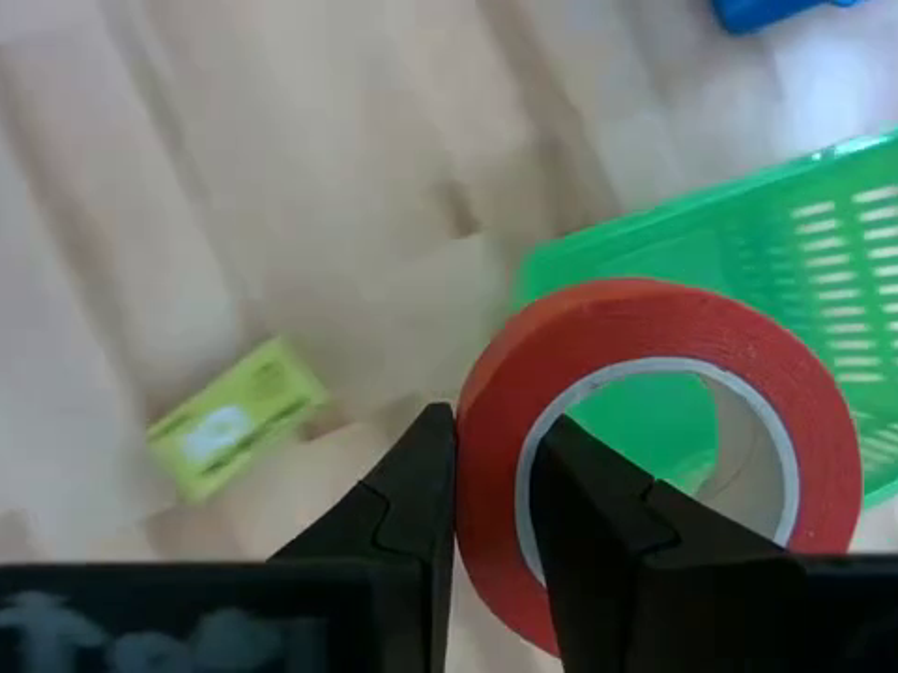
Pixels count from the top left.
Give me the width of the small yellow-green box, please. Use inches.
approx. 1 inch

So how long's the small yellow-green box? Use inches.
approx. 2 inches

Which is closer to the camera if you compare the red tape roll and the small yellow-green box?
the red tape roll

